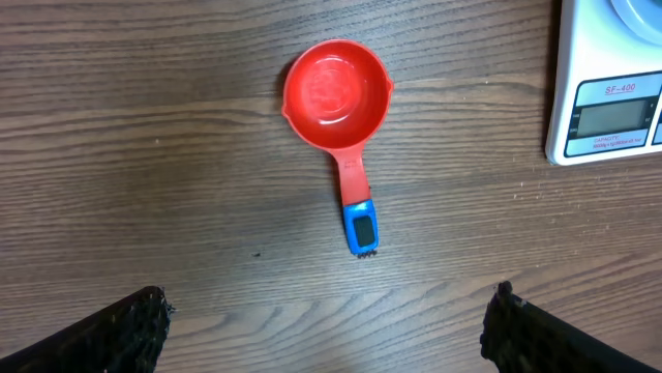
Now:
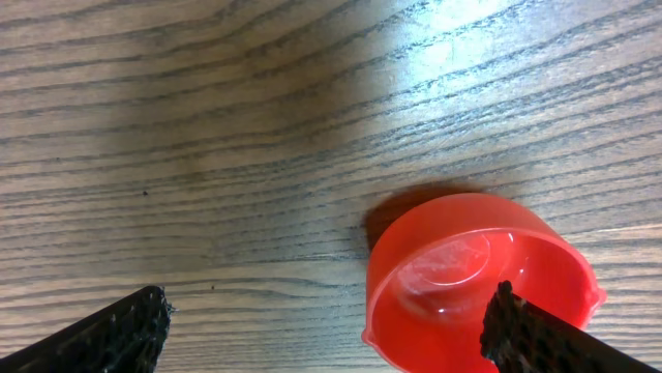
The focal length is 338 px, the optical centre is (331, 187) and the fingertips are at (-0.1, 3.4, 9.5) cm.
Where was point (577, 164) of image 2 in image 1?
[389, 42]
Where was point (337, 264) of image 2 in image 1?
[268, 100]
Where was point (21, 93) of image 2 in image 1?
out of view
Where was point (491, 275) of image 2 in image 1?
[352, 103]
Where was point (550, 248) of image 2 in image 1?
[370, 62]
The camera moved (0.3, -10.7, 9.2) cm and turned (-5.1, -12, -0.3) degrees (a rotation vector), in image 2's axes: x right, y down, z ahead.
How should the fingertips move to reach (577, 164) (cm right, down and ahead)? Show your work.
In image 1: (389, 42)
Lens distortion: small
With the camera's turn undone = (389, 42) rotated by (5.1, 12, 0.3) degrees = (471, -5)
Shift in y = -5 - 164 = -169 px
Pixels from centre = -5 - 187 = -192 px
Depth = (focal length * move down - pixels from centre * move ahead) / shift = (338 * (-10.7) - (-192) * 9.2) / (-169) = (-3616.6 - (-1766.4)) / (-169) = -1850.2 / (-169) = 10.9 cm
Right of the camera = (x - centre x) * depth / focal length = (577 - 331) * 10.9 / 338 = 7.9 cm
Down from the camera = (y - centre y) * depth / focal length = (164 - 187) * 10.9 / 338 = -0.7 cm
From the fingertips = (right, down, depth) - fingertips = (7.9, -0.7, 10.9) - (-0.1, 3.4, 9.5) = (8.0, -4.1, 1.4) cm
Between the fingers? no
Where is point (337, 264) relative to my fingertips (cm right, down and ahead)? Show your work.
In image 1: (268, 100)
Lens distortion: small
With the camera's turn undone = (268, 100) rotated by (5.1, 12, 0.3) degrees = (339, 69)
Shift in y = 69 - 264 = -195 px
Pixels from centre = 69 - 187 = -118 px
Depth = (focal length * move down - pixels from centre * move ahead) / shift = (338 * (-10.7) - (-118) * 9.2) / (-195) = (-3616.6 - (-1085.6)) / (-195) = -2531 / (-195) = 13.0 cm
Right of the camera = (x - centre x) * depth / focal length = (337 - 331) * 13.0 / 338 = 0.2 cm
Down from the camera = (y - centre y) * depth / focal length = (264 - 187) * 13.0 / 338 = 3.0 cm
From the fingertips = (right, down, depth) - fingertips = (0.2, 3.0, 13.0) - (-0.1, 3.4, 9.5) = (0.3, -0.4, 3.5) cm
Between the fingers? no
